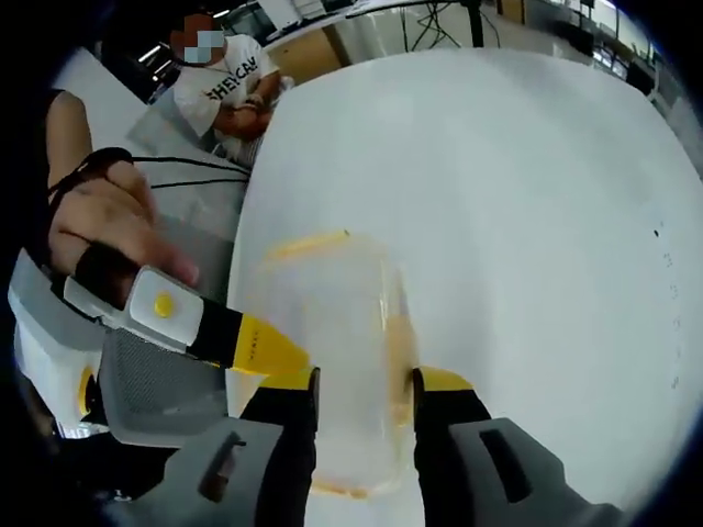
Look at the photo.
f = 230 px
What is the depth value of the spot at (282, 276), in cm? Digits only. 24.8
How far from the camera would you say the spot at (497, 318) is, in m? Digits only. 0.165
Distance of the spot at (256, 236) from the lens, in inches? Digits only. 11.2
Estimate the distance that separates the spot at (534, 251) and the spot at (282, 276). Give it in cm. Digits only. 25.7
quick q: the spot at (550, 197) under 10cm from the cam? No.
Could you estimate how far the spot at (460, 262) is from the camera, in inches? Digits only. 7.5
